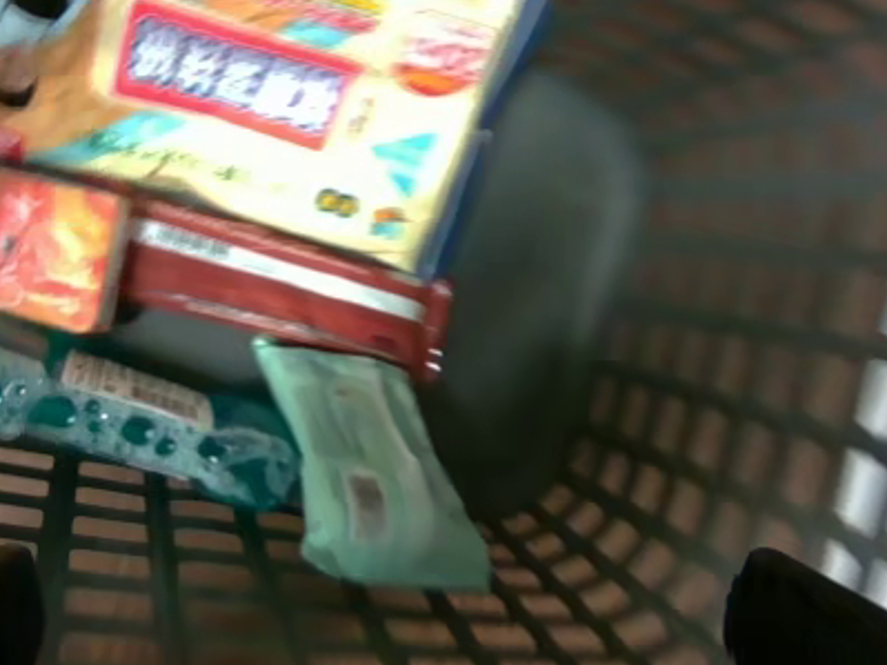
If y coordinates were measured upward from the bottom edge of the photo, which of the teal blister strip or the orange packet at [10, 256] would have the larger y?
The orange packet.

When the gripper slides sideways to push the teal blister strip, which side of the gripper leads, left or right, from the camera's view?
Left.

